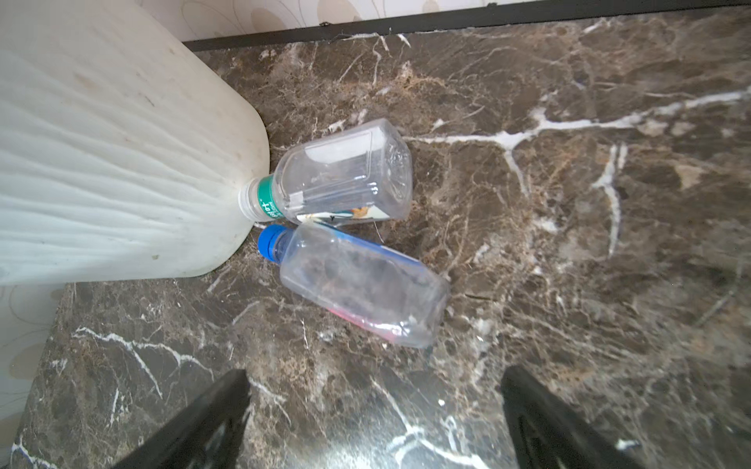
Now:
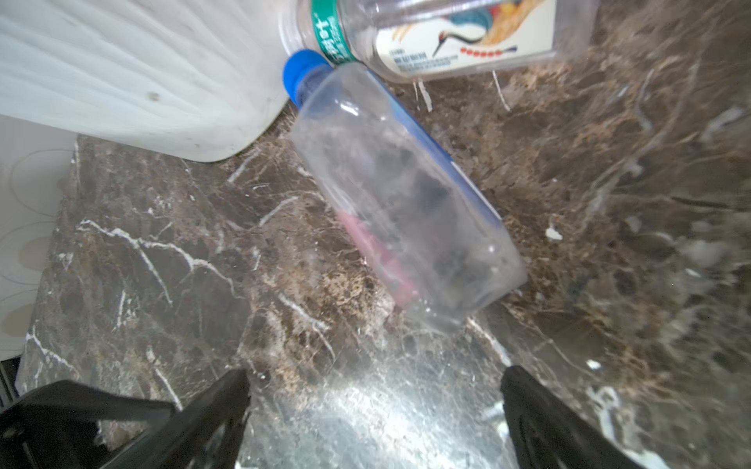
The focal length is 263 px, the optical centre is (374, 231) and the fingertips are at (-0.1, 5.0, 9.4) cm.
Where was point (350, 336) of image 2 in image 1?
[300, 404]
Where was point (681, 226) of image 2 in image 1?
[472, 311]
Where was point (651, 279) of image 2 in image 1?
[462, 344]
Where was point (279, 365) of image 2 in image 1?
[250, 435]
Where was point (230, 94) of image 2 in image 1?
[208, 241]
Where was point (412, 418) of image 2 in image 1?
[344, 461]
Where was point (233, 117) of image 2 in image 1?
[210, 252]
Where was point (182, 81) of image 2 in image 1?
[174, 245]
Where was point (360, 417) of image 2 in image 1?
[310, 467]
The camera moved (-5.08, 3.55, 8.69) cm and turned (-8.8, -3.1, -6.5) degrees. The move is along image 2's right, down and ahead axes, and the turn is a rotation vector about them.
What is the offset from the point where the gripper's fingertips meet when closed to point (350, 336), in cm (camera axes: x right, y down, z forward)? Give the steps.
Match in image 1: (300, 404)
Lens distortion: small
Without the rotation = (300, 404) rotated by (8.8, 3.1, 6.5) degrees = (305, 342)
Disparity in x = 305 − 350 = -45 px
Pixels from centre = 305 − 374 = -69 px
Depth = (focal length × move right − pixels from centre × move ahead) / disparity = (263 × (-5.08) − (-69) × 8.69) / (-45) = (-1336.04 − (-599.61)) / (-45) = -736.43 / (-45) = 16.4 cm
Right of the camera ≈ -1.5 cm
Down from the camera ≈ 6.1 cm
From the fingertips = (right, down, depth) − fingertips = (-1.5, 6.1, 16.4) − (-0.1, 5.0, 9.4) = (-1.4, 1.1, 7.0) cm
If I closed now, would that point be between the fingertips? no
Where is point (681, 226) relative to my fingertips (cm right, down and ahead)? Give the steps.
Match in image 1: (472, 311)
Lens distortion: small
Without the rotation = (472, 311) rotated by (8.8, 3.1, 6.5) degrees = (477, 281)
Disparity in x = 477 − 681 = -204 px
Pixels from centre = 477 − 374 = 103 px
Depth = (focal length × move right − pixels from centre × move ahead) / disparity = (263 × (-5.08) − 103 × 8.69) / (-204) = (-1336.04 − 895.07) / (-204) = -2231.11 / (-204) = 10.9 cm
Right of the camera = (x − centre x) × depth / focal length = (681 − 374) × 10.9 / 263 = 12.7 cm
Down from the camera = (y − centre y) × depth / focal length = (226 − 231) × 10.9 / 263 = -0.2 cm
From the fingertips = (right, down, depth) − fingertips = (12.7, -0.2, 10.9) − (-0.1, 5.0, 9.4) = (12.8, -5.2, 1.5) cm
If I closed now, would that point be between the fingertips? no
